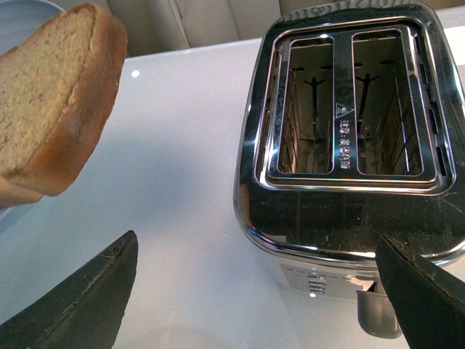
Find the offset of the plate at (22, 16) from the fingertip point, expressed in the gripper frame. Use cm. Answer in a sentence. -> Move 18.3 centimetres left, 6.6 centimetres up and 19.6 centimetres forward.
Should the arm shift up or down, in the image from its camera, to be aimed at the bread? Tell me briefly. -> Direction: up.
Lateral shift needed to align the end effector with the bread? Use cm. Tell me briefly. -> From here, 8.6 centimetres left.
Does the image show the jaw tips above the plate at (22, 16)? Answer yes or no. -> No.
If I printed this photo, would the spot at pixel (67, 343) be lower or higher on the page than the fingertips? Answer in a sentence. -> The spot at pixel (67, 343) is lower in the photo.
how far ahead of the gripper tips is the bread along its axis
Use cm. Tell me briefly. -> Close to 6.0 centimetres.
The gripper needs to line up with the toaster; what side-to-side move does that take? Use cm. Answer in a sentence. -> My estimate is 7.0 centimetres right.
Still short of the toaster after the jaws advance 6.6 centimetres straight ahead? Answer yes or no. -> yes
